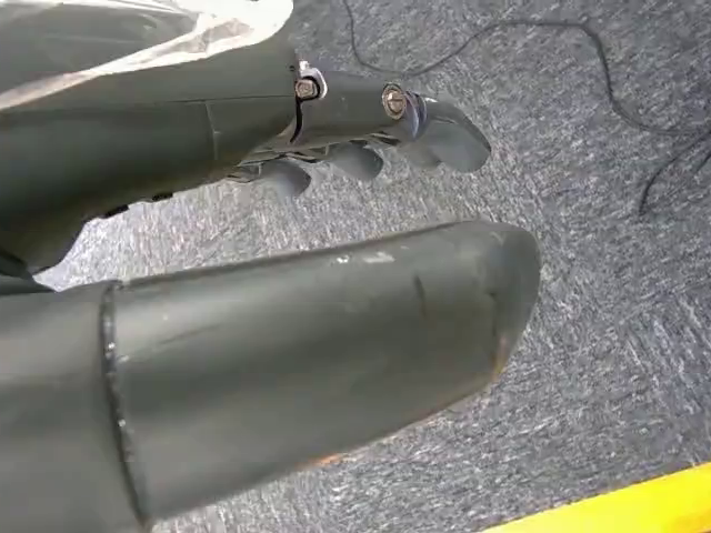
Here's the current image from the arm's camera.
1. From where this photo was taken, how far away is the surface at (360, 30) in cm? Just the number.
81.4
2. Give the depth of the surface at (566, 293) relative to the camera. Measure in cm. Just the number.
57.0
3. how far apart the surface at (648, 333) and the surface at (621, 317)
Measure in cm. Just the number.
3.2
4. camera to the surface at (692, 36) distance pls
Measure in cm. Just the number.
55.5
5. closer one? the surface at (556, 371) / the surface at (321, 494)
surface at (556, 371)
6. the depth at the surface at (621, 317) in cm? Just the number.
53.5
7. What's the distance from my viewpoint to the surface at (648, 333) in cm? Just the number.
51.8
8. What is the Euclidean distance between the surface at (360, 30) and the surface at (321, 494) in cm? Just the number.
74.4
